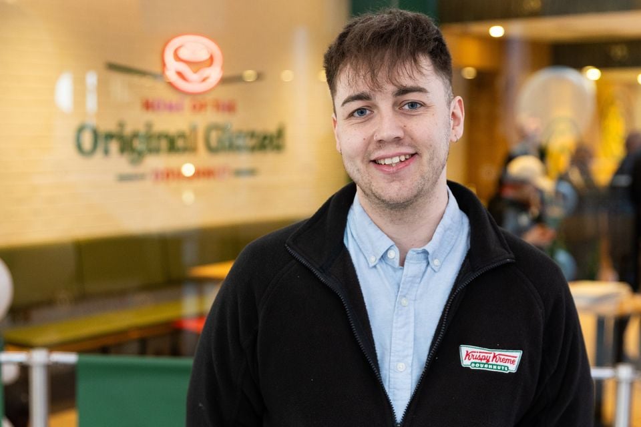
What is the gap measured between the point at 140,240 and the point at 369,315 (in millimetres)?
3036

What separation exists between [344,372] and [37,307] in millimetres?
3034

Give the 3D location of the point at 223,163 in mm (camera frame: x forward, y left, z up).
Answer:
(4688, 536, 274)

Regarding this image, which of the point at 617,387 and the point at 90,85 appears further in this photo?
the point at 90,85

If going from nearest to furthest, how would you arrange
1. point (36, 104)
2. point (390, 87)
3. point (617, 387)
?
1. point (390, 87)
2. point (617, 387)
3. point (36, 104)

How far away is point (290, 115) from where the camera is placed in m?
4.96

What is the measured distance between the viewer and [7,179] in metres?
4.08

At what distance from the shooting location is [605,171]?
17.6 feet

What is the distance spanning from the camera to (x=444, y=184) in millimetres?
1664

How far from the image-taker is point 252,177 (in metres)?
4.82

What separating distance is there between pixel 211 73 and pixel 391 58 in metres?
3.12

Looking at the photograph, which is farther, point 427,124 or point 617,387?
point 617,387

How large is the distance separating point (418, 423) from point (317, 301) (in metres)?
0.29

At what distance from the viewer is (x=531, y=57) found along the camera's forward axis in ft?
18.3

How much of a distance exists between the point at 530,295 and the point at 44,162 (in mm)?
3097

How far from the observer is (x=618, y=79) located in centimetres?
536

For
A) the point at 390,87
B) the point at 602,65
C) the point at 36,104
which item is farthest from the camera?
the point at 602,65

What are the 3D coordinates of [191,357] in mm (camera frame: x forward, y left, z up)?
(4750, 718, -804)

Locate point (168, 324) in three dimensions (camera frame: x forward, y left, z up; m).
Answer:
(4.64, 0.83, -0.61)

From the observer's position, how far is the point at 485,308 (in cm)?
159

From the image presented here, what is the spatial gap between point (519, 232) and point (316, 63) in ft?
5.44

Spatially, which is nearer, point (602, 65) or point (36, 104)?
point (36, 104)

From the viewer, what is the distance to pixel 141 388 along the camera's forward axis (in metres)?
2.90
